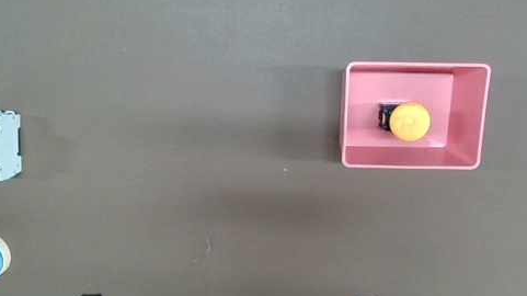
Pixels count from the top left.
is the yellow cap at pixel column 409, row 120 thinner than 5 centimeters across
Yep.
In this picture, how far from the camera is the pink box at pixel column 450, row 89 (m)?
Depth: 0.49 meters.
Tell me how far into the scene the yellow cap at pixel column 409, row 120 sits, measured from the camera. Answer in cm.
42 centimeters.
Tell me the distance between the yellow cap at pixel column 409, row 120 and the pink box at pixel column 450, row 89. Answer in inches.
Around 4 inches, point to point.
